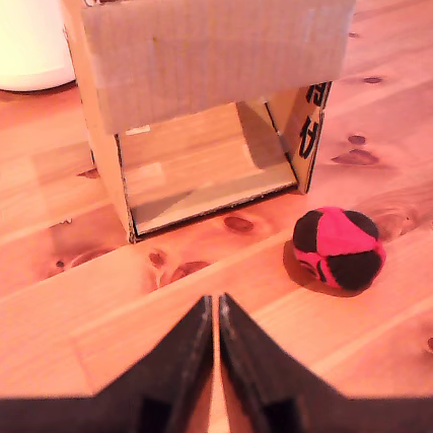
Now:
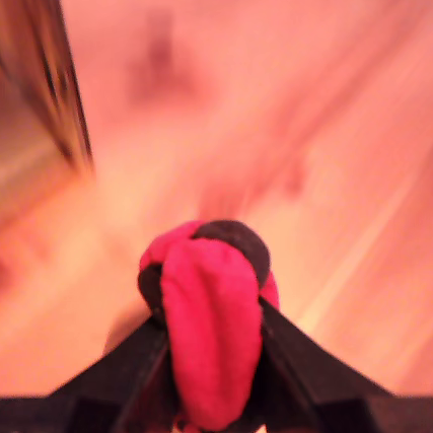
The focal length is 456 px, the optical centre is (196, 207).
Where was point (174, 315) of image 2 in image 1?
moved
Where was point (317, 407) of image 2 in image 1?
on the gripper
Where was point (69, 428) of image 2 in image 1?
on the gripper
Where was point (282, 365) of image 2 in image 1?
on the gripper
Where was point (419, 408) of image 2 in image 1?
on the gripper
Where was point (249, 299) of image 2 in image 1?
moved
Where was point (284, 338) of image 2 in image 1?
on the gripper
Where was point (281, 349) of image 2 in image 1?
on the gripper
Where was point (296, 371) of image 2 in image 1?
on the gripper
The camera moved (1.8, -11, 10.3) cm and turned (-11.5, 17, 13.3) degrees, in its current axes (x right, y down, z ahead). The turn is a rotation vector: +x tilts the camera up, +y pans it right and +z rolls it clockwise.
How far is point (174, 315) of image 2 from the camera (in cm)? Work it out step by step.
Same point in image 1: it moved, so can't triangulate
Estimated depth ≈ 9.1 cm
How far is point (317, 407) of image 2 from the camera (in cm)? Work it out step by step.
Same point in image 1: it moves with the camera, so can't triangulate
Estimated depth ≈ 7.2 cm
